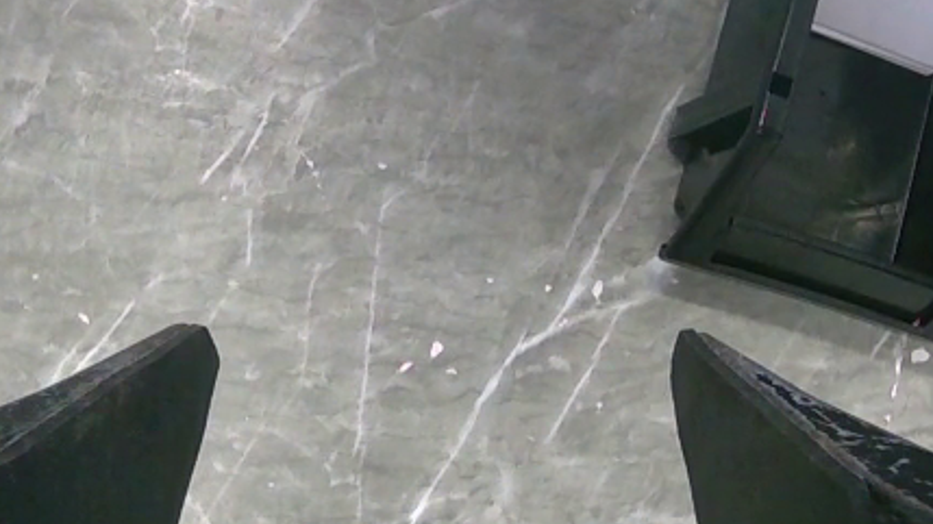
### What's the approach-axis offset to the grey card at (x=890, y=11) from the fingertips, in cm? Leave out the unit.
22.3

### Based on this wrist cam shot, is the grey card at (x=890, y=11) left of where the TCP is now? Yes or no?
no

